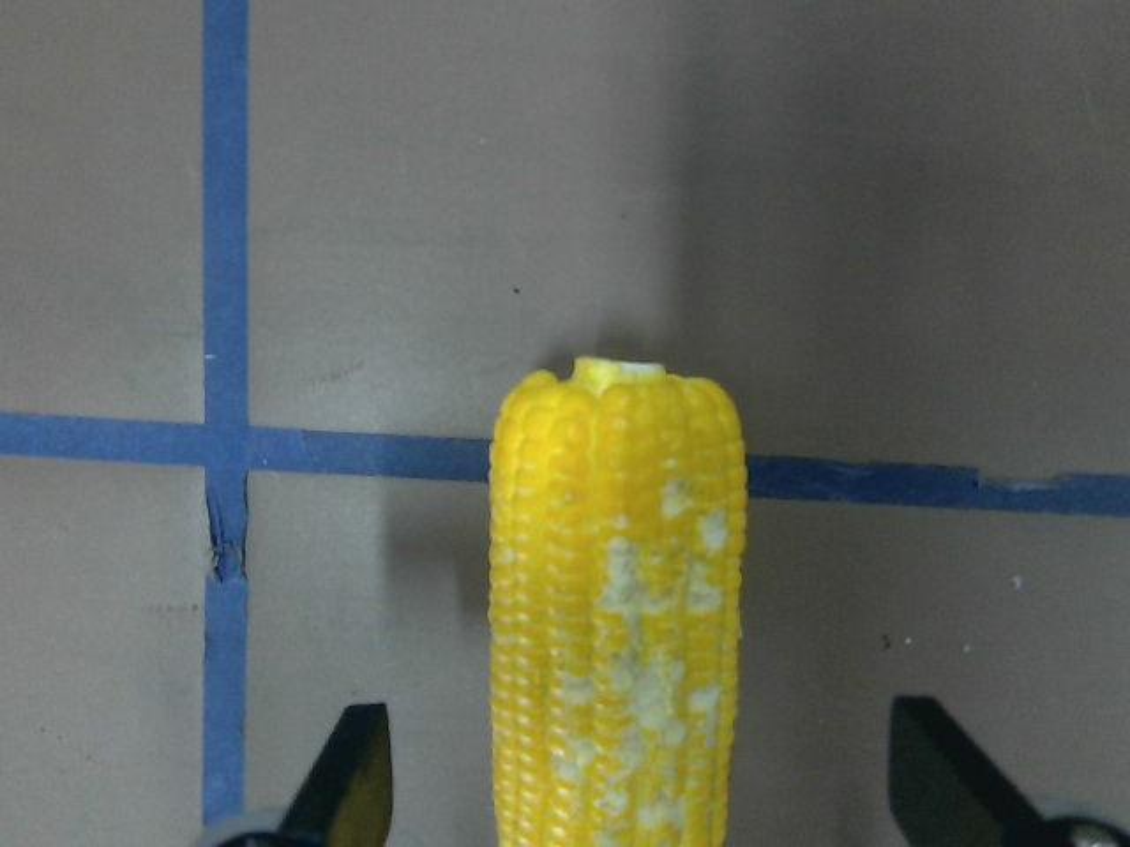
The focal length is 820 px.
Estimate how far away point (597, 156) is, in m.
0.183
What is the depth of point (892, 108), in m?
0.182
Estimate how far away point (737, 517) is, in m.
0.155
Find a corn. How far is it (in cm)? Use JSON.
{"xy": [618, 459], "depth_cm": 14.4}
